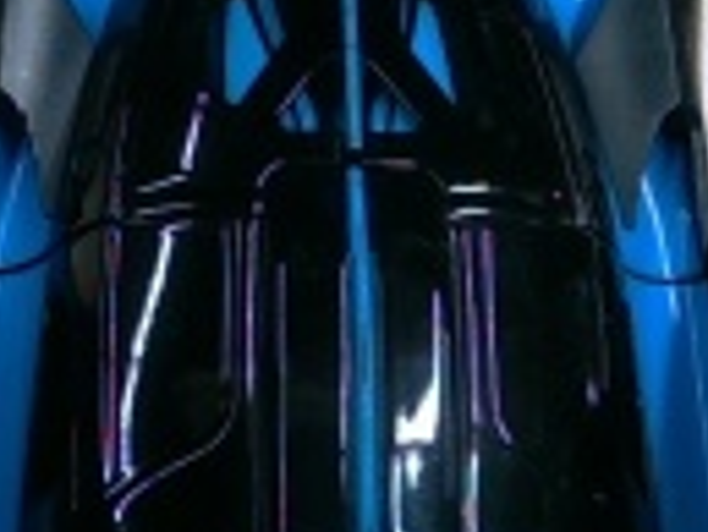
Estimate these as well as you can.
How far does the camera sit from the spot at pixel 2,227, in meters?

Approximately 0.081 meters.

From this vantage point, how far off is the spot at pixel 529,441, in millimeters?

I'd say 79 millimeters.

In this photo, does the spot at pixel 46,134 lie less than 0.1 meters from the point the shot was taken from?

yes

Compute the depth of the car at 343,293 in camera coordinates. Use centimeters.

Roughly 7.7 centimeters from the viewpoint.

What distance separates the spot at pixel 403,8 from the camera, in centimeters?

Roughly 8.5 centimeters from the viewpoint.

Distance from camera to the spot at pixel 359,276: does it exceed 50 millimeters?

yes

